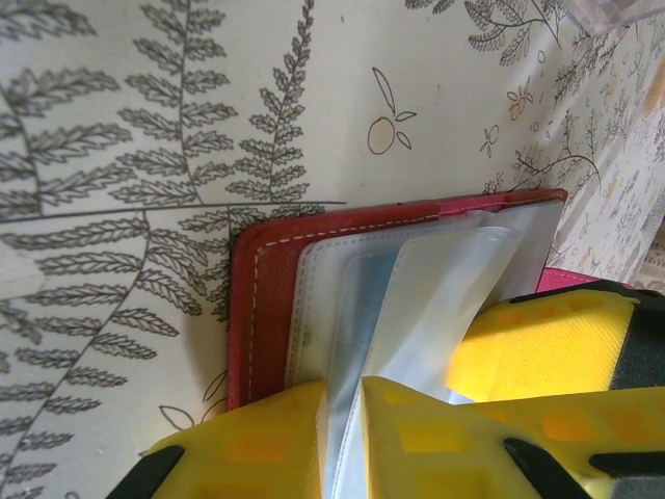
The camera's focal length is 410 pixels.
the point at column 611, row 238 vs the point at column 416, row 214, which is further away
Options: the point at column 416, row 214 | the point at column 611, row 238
the point at column 611, row 238
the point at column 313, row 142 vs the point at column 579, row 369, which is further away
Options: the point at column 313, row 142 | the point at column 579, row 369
the point at column 579, row 369
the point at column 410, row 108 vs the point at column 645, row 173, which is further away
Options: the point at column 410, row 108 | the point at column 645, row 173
the point at column 645, row 173
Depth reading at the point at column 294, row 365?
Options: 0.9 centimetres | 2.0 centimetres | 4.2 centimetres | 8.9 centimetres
8.9 centimetres
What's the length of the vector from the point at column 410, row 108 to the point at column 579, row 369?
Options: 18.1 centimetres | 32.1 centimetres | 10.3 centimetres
10.3 centimetres
